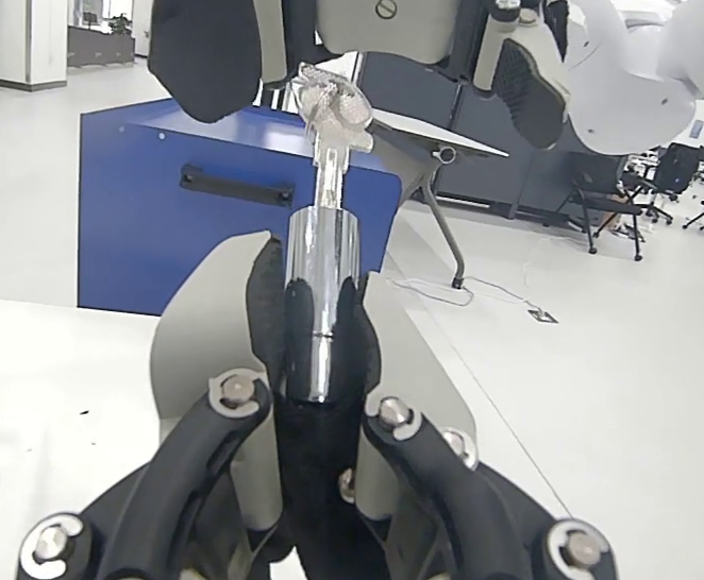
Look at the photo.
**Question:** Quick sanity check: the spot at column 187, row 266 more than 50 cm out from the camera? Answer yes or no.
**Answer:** Yes

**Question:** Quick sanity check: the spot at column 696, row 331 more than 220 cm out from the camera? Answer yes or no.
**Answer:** Yes

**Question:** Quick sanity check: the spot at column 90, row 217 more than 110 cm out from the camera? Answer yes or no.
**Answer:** No

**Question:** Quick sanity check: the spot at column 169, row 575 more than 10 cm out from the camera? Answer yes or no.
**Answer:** No

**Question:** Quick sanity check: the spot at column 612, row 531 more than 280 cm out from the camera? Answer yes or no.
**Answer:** No

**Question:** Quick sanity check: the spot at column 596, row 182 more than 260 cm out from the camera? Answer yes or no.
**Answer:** Yes

